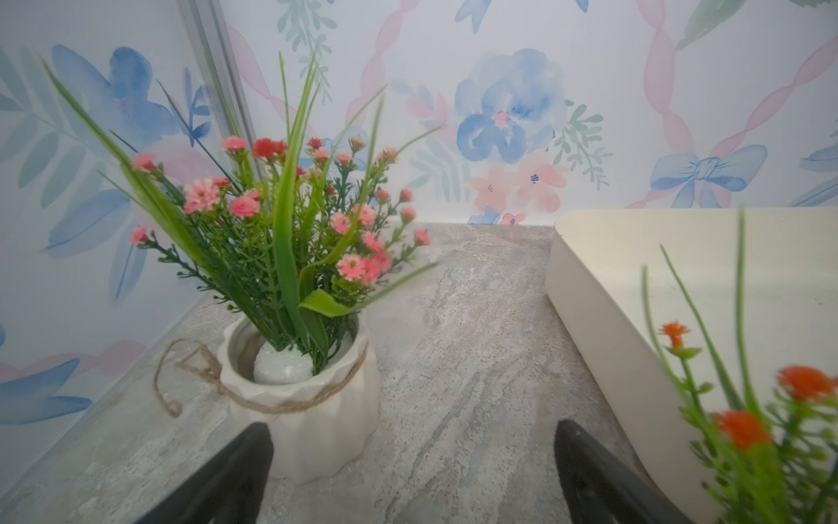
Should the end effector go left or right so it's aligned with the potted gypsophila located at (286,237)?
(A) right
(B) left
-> B
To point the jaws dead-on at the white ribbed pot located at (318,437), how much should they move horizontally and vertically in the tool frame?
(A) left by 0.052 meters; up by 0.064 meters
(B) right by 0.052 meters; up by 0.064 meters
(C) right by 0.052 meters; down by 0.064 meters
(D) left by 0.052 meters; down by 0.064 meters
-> D
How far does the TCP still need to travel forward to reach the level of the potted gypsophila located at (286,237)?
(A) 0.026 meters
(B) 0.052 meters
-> B
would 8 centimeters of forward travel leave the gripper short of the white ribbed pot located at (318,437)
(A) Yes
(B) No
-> B
